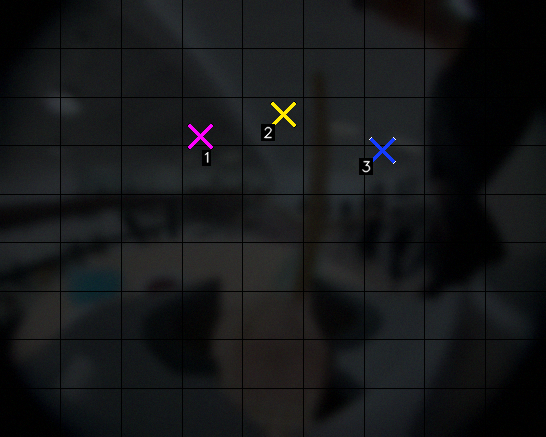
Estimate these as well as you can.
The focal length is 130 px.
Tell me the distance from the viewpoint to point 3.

418 cm

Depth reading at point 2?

333 cm

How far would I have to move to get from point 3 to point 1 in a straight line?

764 cm

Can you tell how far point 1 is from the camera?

421 cm

